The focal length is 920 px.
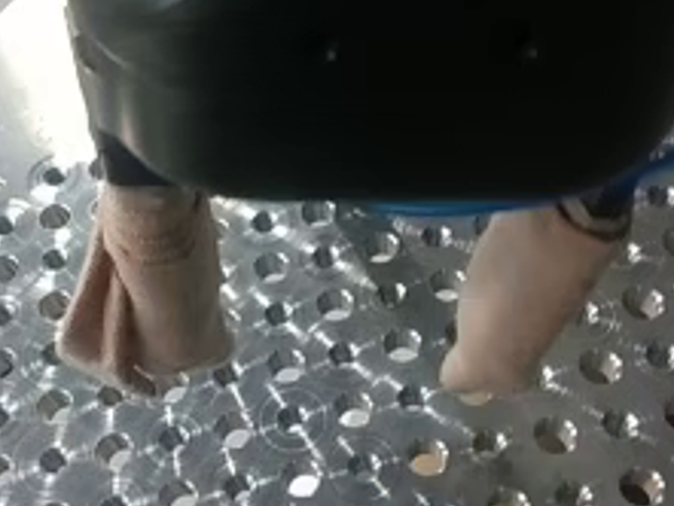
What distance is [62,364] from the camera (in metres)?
0.227

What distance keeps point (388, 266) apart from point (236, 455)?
6.1 centimetres

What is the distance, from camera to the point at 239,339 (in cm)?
22.6

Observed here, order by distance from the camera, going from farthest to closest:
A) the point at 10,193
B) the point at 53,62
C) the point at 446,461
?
the point at 53,62 → the point at 10,193 → the point at 446,461

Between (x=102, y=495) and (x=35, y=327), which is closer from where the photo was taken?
(x=102, y=495)

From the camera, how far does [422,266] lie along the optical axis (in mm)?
233

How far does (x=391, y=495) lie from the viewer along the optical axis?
7.97 inches

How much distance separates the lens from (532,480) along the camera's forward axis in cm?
20.2

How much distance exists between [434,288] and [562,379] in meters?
0.038

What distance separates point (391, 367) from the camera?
0.219 metres

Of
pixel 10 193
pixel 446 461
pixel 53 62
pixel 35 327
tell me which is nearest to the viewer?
pixel 446 461

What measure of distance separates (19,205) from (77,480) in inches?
3.32

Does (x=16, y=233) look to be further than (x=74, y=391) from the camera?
Yes

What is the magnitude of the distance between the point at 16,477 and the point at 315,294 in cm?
8.3

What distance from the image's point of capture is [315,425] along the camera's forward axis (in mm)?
213

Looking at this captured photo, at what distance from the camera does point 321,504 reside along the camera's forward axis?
202 mm

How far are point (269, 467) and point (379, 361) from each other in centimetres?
3.6

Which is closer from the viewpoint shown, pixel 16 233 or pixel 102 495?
pixel 102 495

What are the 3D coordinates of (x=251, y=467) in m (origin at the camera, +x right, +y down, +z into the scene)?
(-0.019, 0.049, 0.208)

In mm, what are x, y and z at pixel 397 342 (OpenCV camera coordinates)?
(15, 22, 225)

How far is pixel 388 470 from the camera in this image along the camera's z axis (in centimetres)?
20.5

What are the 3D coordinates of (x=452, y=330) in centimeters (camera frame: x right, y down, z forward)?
(2.8, 1.9, 22.5)

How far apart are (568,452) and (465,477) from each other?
2.3 centimetres
